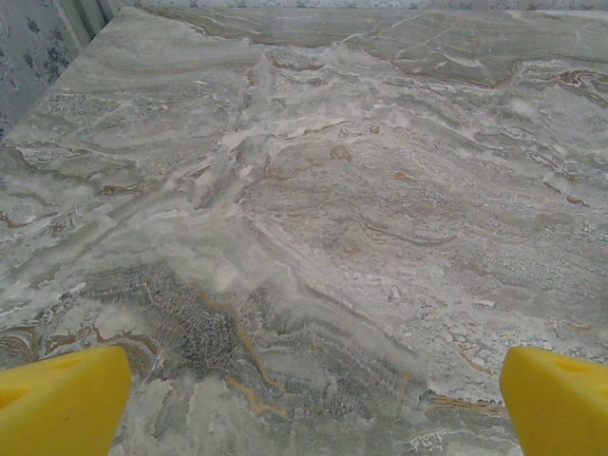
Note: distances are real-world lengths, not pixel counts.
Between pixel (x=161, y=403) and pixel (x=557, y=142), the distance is 27.1 cm.
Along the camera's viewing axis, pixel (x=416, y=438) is 14.0 cm out.
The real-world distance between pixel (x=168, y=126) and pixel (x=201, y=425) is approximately 19.7 cm.
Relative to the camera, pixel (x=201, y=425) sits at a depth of 14.5 cm.
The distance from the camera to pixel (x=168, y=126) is 26.1 cm.
